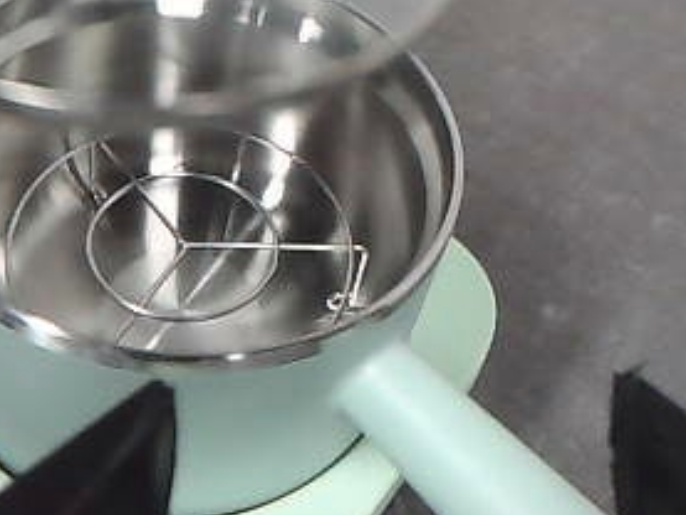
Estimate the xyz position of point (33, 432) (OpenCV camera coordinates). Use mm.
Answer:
(-84, 47, 316)

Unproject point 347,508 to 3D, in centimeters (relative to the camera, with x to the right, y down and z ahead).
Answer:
(0.2, 7.7, 35.2)

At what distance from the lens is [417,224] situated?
33.6cm

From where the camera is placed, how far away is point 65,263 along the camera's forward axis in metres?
0.36

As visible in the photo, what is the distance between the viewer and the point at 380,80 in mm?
358

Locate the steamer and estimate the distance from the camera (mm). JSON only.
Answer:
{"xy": [199, 278], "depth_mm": 381}

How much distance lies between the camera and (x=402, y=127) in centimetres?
35.2

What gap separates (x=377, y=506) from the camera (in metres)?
0.36

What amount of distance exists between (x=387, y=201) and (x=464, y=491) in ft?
0.34

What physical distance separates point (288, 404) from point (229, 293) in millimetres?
84

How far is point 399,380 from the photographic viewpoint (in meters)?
0.31

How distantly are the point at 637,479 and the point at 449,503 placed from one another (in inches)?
7.54

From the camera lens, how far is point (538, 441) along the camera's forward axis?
0.44 meters

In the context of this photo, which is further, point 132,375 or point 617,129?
point 617,129

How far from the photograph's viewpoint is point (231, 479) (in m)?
0.33

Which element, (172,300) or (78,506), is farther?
(172,300)

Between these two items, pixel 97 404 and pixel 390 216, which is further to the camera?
pixel 390 216

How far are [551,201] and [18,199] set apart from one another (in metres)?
0.26
